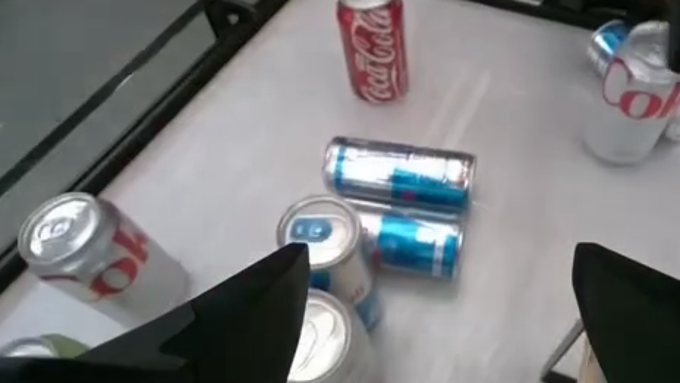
[request] What's the distance from my viewpoint to point [95, 128] in cm?
[reply] 186.6
[request] As seen in the photo, which lies farther from the camera: point [457, 226] or point [293, 112]?
[reply] point [293, 112]
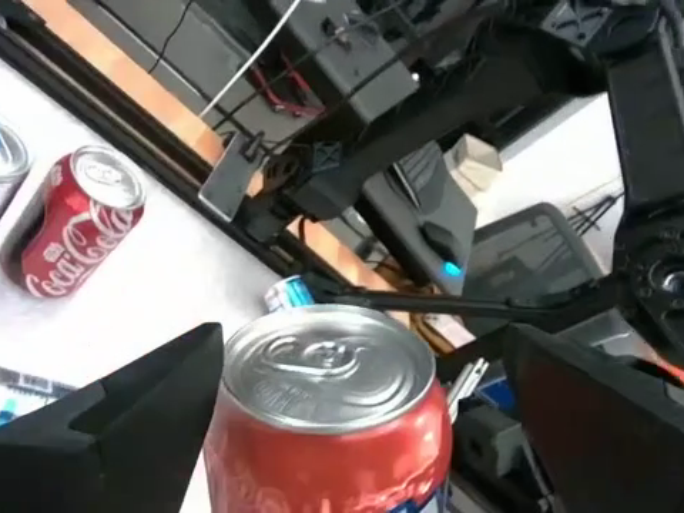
[request] What's the distance from my viewpoint to point [170, 148] in cm?
[reply] 56.2
[request] As seen in the photo, which lies farther from the camera: point [352, 56] or point [146, 314]?
[reply] point [352, 56]
